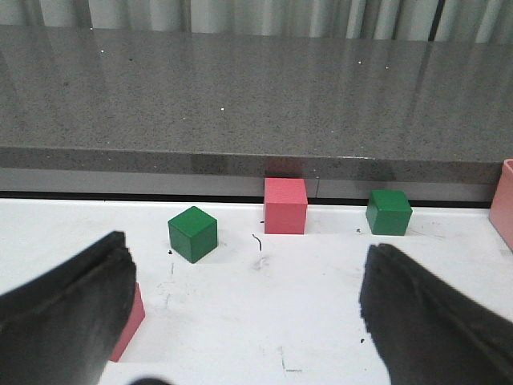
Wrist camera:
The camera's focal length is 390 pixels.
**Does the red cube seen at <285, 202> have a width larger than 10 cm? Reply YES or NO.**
NO.

